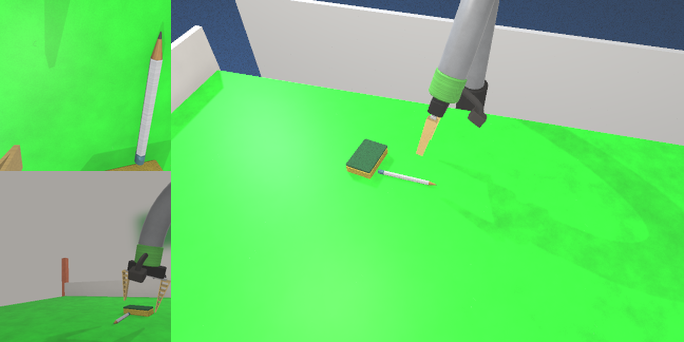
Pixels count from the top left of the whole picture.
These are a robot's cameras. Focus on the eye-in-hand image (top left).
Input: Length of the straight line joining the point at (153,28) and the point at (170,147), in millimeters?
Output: 156 millimeters
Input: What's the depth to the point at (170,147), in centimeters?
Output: 24.8 centimeters
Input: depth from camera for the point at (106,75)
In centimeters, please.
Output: 16.7 centimeters
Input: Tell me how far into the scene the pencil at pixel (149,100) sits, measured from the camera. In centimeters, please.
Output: 18.3 centimeters
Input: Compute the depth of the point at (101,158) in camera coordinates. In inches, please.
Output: 8.7 inches
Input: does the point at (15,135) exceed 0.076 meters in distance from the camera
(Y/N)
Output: Y
